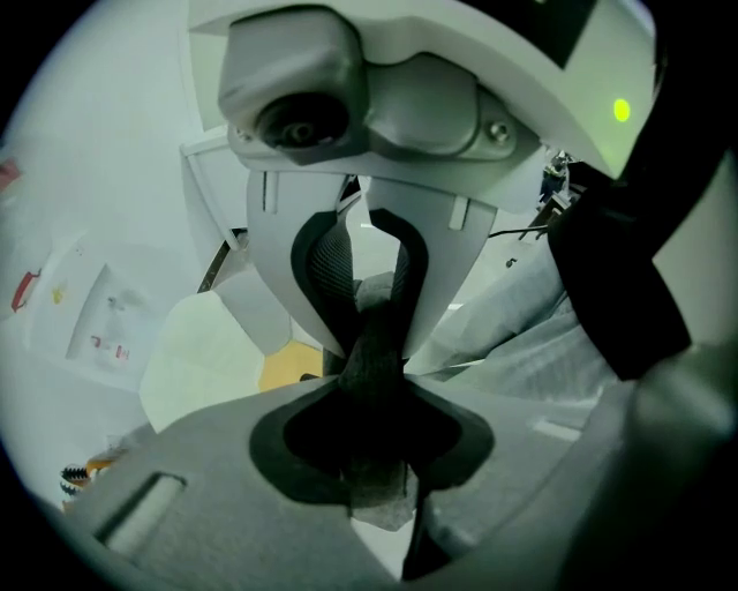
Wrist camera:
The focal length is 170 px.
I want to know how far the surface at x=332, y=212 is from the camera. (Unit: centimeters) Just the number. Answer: 6.7
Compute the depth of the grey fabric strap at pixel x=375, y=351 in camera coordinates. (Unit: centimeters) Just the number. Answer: 8.7
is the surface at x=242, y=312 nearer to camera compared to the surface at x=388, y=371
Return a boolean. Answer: False
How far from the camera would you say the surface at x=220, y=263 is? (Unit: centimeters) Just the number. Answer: 105.9
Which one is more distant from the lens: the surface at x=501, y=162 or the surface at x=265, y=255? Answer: surface at x=265, y=255
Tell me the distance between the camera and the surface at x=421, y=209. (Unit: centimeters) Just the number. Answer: 6.3
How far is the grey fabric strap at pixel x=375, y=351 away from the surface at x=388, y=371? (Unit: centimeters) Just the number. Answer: 1.3
